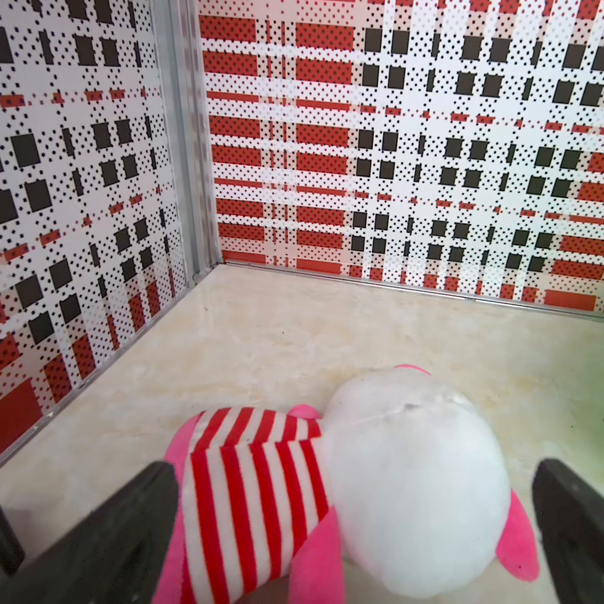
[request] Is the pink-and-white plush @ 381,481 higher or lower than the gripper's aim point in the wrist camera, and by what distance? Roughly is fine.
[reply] Should be 8 centimetres down.
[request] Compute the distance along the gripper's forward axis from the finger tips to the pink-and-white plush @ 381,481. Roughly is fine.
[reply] About 5 centimetres, forward only.
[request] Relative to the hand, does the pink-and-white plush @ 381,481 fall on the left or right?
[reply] Right, I think.
